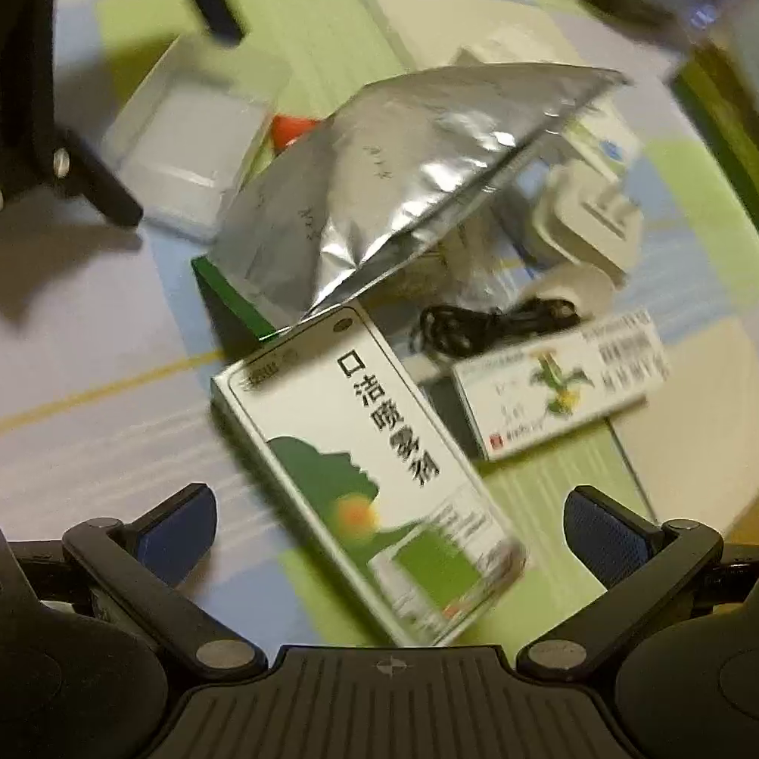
Which is the more faraway one, the small medicine box at <559, 393> or the green-and-white spray box at <362, 459>?
the small medicine box
Teleop here, how wide is the small medicine box at <559, 393> so I can set the jaws? No need to be exact.
43 millimeters
Depth estimate for the white plug at <589, 217>, please. No need to be exact.
294 millimeters
